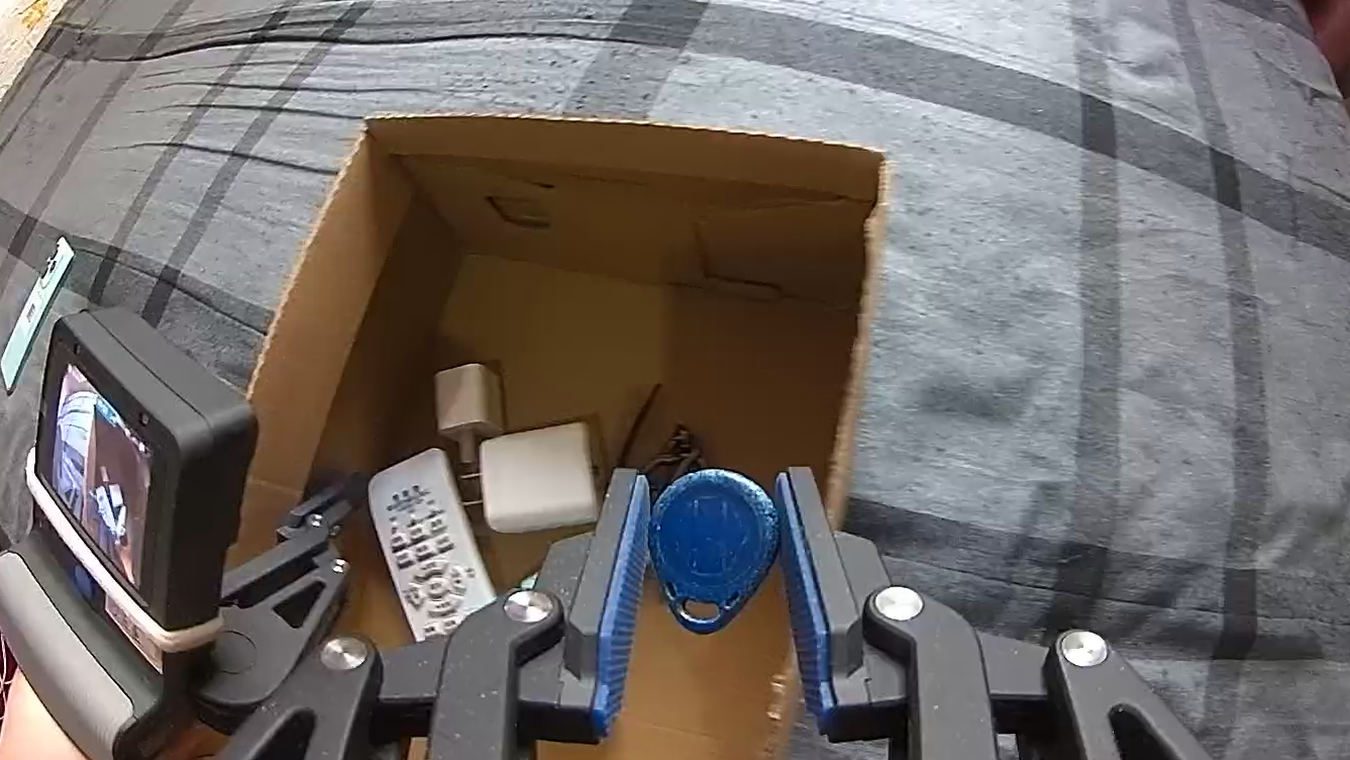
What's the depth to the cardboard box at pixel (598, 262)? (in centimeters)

about 29.9 centimeters

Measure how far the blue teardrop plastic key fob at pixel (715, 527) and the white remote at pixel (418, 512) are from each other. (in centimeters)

about 19.6 centimeters

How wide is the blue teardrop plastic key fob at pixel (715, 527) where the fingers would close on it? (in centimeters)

about 2.5 centimeters

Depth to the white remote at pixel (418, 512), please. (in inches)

about 9.8 inches

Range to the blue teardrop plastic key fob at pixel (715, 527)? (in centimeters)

about 11.1 centimeters

